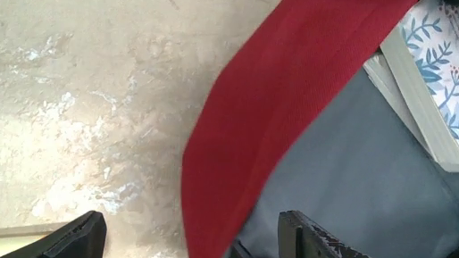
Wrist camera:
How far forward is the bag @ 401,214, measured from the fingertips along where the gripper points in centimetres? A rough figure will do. About 11 centimetres.
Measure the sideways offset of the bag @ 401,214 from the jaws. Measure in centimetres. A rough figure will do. Right: 17 centimetres.
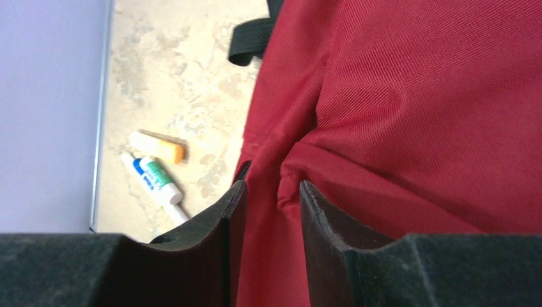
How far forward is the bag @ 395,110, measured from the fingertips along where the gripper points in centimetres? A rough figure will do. About 2 centimetres.
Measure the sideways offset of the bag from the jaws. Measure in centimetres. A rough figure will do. Right: 6 centimetres.
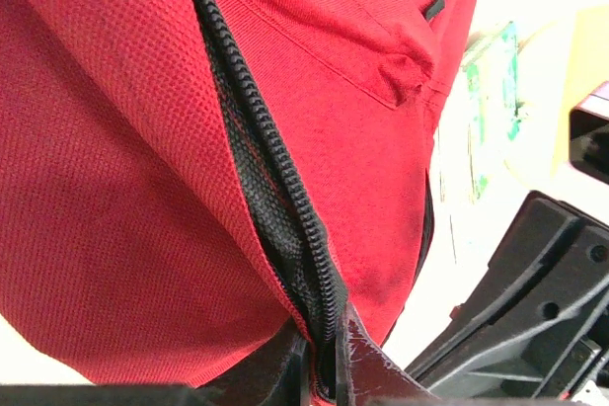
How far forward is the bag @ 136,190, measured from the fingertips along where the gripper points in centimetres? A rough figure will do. About 2 centimetres.
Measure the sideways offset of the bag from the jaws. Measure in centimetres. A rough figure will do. Left: 6 centimetres.
